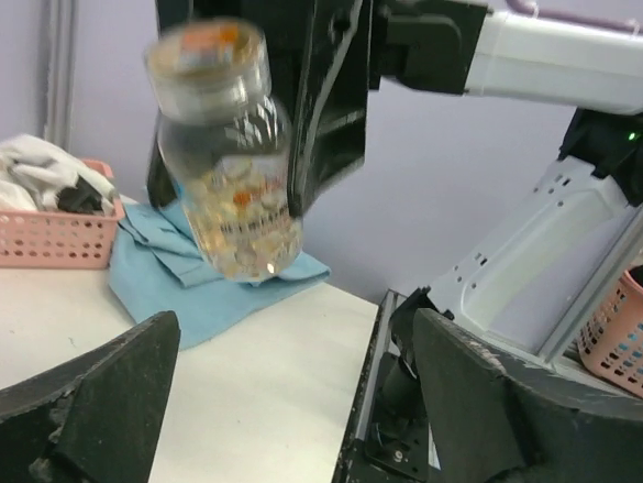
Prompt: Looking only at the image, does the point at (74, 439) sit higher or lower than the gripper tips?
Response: Lower

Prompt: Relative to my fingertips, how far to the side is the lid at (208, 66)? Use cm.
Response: Left 2.5 centimetres

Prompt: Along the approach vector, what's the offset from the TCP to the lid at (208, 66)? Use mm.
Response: 46 millimetres

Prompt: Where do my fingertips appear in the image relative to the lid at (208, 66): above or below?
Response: Below

